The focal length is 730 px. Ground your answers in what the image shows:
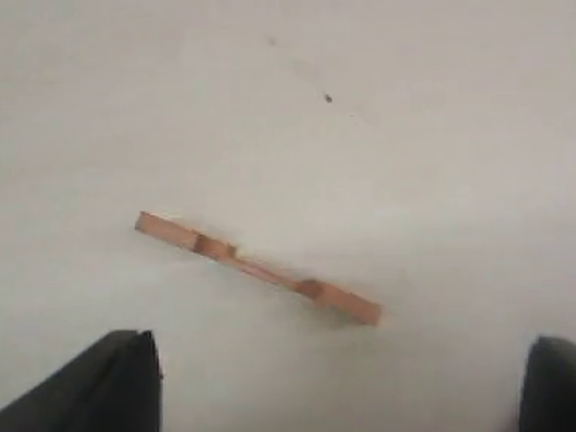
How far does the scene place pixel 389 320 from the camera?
0.224 meters

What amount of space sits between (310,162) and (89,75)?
80 mm

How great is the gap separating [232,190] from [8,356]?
0.287 feet

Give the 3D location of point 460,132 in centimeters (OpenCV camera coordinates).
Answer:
(5.4, -2.6, 22.8)

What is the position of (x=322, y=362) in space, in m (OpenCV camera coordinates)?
(0.011, 0.045, 0.225)

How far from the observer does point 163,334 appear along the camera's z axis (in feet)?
0.767

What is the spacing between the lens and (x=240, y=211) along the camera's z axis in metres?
0.235

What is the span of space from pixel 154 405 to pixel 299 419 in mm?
112

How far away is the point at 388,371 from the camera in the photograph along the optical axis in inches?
8.75

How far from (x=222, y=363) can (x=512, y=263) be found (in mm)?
95

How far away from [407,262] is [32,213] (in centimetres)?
12.2

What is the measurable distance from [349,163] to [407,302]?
47mm

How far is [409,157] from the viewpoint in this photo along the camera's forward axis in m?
0.229

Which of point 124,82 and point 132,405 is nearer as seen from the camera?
point 132,405

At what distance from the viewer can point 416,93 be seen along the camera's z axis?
232mm

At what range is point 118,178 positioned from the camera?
243 millimetres

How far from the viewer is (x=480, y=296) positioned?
0.221 metres

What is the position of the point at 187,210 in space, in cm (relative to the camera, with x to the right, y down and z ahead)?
(-3.2, -0.2, 23.8)

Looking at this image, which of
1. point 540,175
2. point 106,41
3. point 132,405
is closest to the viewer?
point 132,405

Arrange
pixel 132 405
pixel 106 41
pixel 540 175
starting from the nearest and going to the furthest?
pixel 132 405, pixel 540 175, pixel 106 41

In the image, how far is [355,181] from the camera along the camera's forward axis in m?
0.231
